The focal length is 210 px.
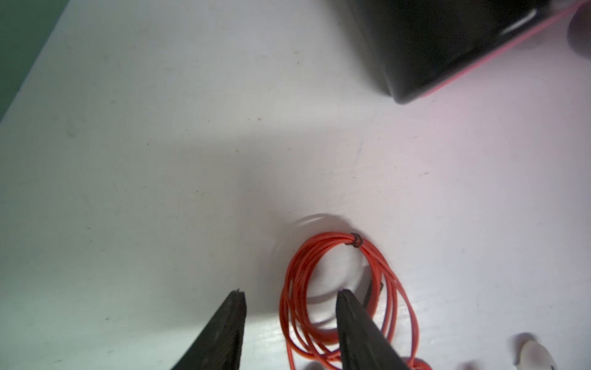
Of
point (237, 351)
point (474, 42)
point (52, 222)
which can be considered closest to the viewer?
point (474, 42)

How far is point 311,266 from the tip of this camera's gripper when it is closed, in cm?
2.0

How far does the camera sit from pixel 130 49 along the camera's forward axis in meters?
0.108

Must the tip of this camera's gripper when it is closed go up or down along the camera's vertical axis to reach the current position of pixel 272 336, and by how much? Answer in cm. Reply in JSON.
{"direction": "down", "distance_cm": 2.7}

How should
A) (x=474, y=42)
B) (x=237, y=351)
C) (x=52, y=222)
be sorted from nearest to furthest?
(x=474, y=42)
(x=237, y=351)
(x=52, y=222)

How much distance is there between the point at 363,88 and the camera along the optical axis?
11.3 centimetres

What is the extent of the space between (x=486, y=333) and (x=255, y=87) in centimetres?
18.2

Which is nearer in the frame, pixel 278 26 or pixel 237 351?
pixel 237 351

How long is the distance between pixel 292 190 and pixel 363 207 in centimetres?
4.0

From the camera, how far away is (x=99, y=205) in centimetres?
10.7

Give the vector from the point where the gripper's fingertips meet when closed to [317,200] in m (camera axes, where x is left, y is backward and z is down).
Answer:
(-0.014, -0.017, -0.041)

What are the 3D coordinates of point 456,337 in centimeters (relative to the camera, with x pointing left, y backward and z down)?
(-9.3, -11.6, 8.1)

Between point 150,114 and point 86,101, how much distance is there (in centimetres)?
3.2

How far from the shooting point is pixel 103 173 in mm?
107

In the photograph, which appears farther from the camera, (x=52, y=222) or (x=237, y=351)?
(x=52, y=222)

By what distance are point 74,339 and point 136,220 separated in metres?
0.064

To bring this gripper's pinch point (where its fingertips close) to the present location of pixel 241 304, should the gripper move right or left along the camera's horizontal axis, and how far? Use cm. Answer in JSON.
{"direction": "left", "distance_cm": 2.3}

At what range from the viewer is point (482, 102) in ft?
0.381

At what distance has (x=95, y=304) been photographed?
0.349 feet

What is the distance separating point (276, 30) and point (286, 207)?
0.089 meters

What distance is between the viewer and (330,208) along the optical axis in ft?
0.369

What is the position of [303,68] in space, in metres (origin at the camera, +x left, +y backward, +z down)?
(-0.006, -0.111, -0.057)

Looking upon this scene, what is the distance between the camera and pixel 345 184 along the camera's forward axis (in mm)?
113

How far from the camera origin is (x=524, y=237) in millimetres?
118

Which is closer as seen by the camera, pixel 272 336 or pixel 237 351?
pixel 237 351

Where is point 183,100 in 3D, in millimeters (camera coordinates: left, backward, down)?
(57, -109, -40)

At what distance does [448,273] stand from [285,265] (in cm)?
9.1
